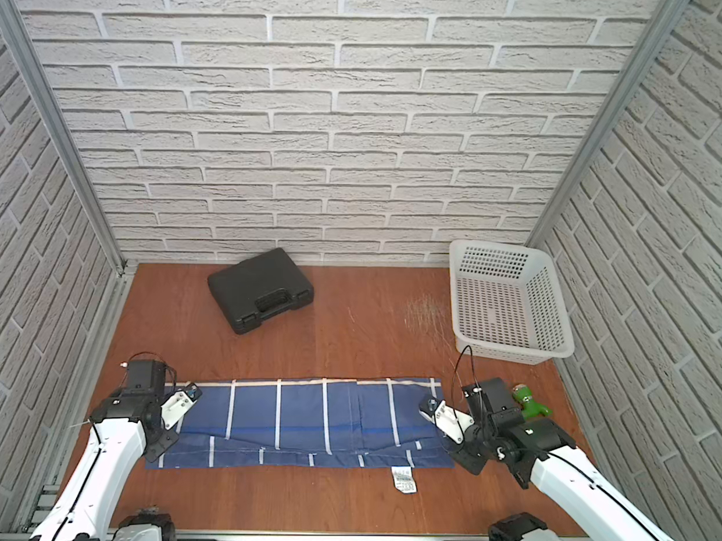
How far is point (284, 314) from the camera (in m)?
1.098
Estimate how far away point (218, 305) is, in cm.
112.2
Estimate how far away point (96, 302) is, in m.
1.169
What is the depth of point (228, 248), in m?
1.229
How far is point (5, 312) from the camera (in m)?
0.786
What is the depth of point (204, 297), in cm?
113.6
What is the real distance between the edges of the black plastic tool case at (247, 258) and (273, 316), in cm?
19.4
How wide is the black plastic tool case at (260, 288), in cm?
24.8
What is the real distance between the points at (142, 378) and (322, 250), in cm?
70.0
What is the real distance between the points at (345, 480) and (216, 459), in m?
0.268
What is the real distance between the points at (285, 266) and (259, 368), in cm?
30.7
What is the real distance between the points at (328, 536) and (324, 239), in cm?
74.7
